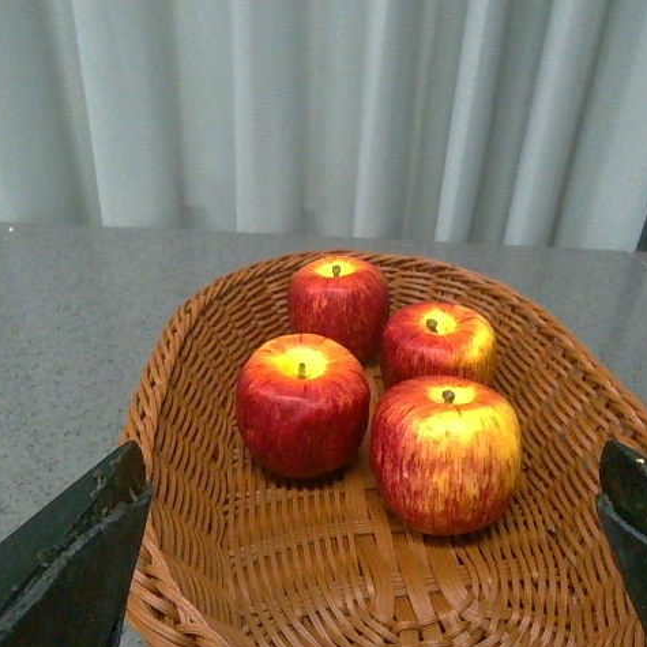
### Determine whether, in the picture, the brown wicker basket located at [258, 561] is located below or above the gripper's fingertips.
Below.

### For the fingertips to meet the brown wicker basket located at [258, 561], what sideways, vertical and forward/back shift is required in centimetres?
3.4 cm left; 13.9 cm down; 8.1 cm forward.

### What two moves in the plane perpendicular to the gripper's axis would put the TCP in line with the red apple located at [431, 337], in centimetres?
5.7 cm right; 8.5 cm down.

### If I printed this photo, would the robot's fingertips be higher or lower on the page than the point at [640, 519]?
Higher.

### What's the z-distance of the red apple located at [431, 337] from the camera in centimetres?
30.6 cm.

